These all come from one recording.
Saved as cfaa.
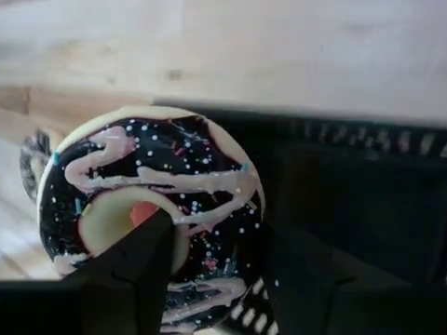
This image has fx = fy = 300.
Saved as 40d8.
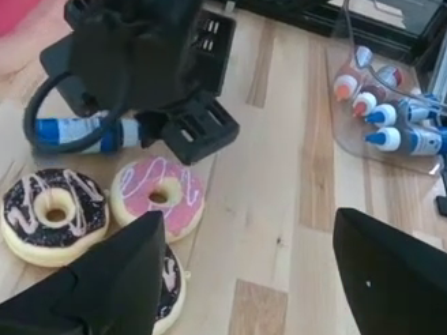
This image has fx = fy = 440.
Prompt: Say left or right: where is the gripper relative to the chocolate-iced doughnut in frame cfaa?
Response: Right.

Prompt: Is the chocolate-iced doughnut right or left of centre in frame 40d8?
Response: Left.

